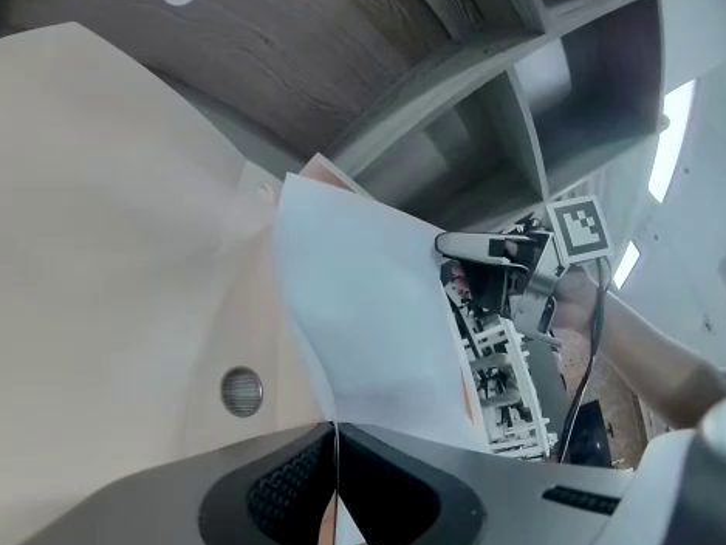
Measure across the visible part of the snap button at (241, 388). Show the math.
Actual size ≈ 2.8 cm
Endpoints: (241, 367), (241, 417)
Size in pixels = 417 - 367 = 50 px
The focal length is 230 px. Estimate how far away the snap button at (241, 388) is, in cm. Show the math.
Distance = focal length * actual size / size in pixels = 230 * 2.8 / 50 = 12.9 cm
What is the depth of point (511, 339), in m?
1.793
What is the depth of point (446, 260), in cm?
27.4
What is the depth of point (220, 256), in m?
0.151
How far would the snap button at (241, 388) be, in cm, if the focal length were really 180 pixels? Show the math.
Distance = focal length * actual size / size in pixels = 180 * 2.8 / 50 = 10.1 cm
